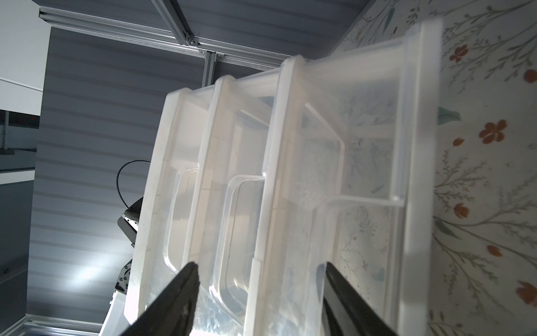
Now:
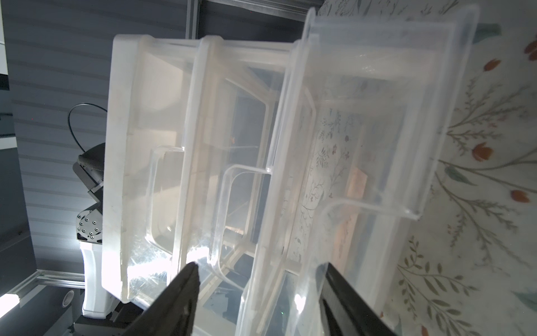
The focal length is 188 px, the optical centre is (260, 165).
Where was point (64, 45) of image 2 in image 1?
[94, 96]
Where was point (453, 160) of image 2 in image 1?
[440, 215]
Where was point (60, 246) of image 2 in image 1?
[57, 288]
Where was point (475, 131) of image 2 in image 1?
[454, 192]
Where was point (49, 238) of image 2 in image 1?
[46, 278]
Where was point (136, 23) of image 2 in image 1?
[159, 78]
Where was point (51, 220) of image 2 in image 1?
[52, 258]
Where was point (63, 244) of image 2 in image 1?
[60, 285]
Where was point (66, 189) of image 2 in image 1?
[73, 226]
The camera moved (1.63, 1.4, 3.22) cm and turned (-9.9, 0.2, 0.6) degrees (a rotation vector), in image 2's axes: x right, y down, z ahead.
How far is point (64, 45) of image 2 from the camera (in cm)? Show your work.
In image 1: (94, 96)
Lens distortion: small, but non-square pixels can throw off triangulation
Estimated depth ≈ 57.0 cm
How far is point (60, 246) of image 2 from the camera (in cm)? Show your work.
In image 1: (57, 288)
Lens distortion: small, but non-square pixels can throw off triangulation
Estimated depth ≈ 71.4 cm
